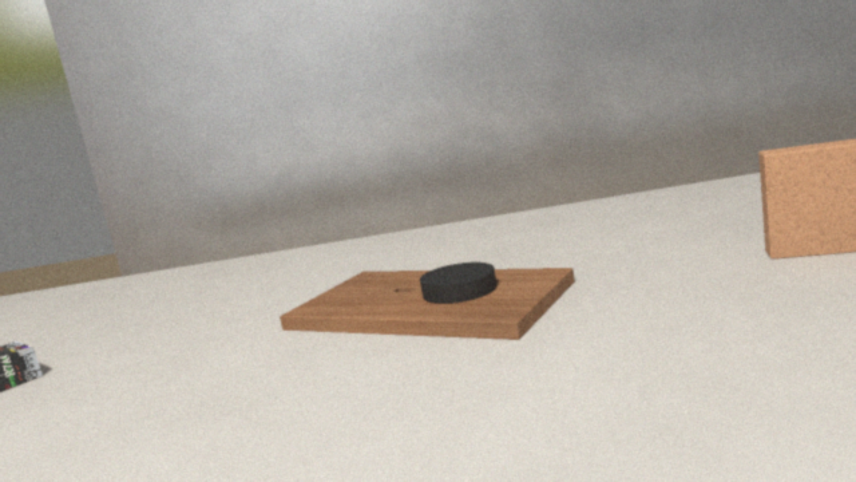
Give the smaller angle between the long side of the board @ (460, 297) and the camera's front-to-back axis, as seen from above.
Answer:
Roughly 58 degrees.
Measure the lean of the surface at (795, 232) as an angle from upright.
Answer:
Roughly 0 degrees.
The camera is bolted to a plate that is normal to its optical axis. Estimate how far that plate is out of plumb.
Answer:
Roughly 12 degrees.
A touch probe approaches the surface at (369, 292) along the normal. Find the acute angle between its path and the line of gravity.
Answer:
Roughly 0 degrees.
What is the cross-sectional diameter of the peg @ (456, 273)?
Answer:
Roughly 0.041 metres.
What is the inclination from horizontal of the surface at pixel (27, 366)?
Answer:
Roughly 90 degrees.
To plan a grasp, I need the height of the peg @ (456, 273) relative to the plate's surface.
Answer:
Roughly 0.010 metres.
